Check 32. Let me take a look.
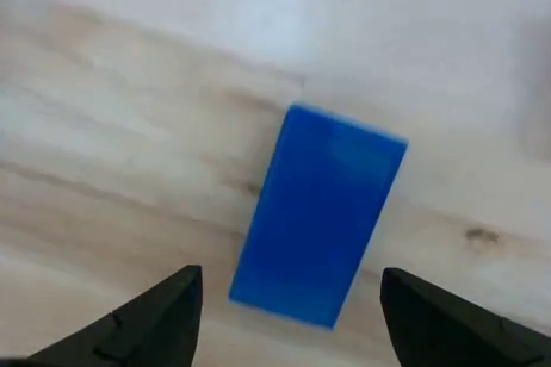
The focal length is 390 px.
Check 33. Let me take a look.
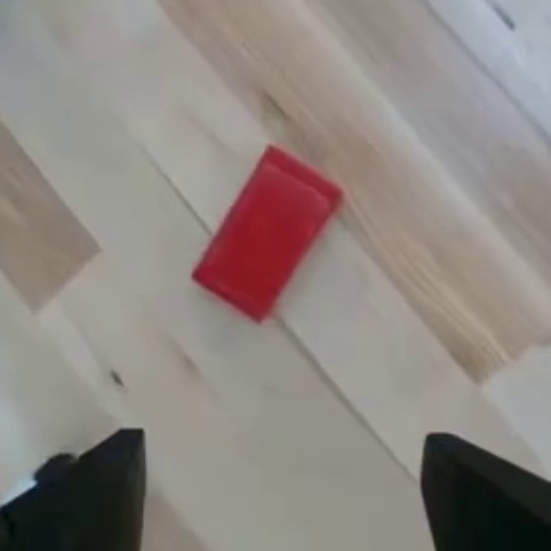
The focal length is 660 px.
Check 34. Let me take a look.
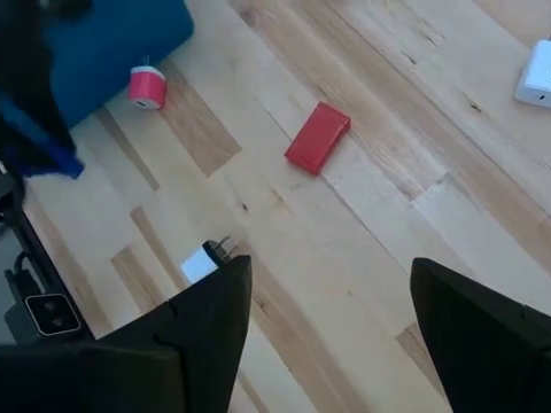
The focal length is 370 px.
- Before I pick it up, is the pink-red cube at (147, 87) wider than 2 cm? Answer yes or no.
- yes
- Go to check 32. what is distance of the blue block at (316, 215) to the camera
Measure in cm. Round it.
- Estimated at 11 cm.
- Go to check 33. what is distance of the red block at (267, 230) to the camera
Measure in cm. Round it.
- 26 cm, roughly.
